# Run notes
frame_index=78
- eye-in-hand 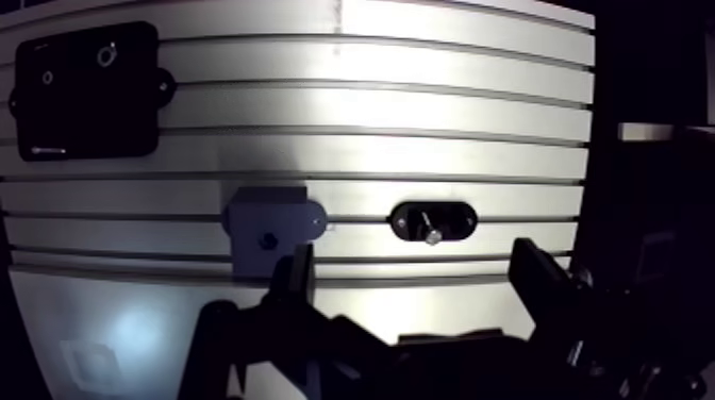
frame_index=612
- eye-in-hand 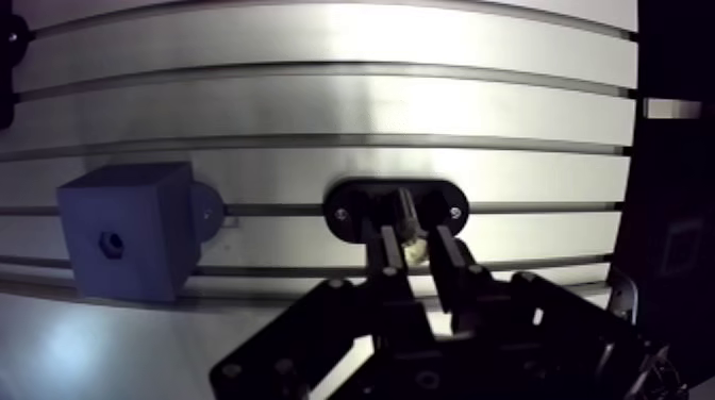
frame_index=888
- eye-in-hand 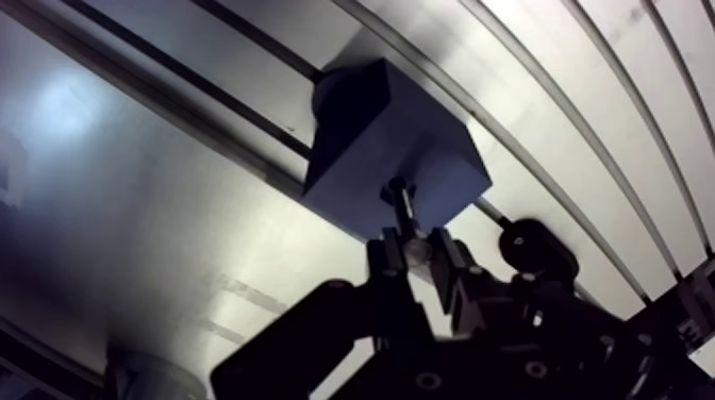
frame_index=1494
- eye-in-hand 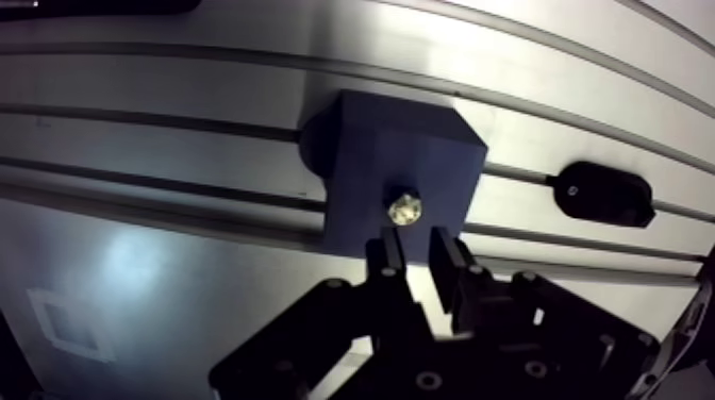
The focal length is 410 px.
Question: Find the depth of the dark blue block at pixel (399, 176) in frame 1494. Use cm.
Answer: 20.3

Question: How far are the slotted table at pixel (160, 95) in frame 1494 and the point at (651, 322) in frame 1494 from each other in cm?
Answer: 52.5

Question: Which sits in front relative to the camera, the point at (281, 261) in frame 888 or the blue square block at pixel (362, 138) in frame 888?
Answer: blue square block at pixel (362, 138) in frame 888

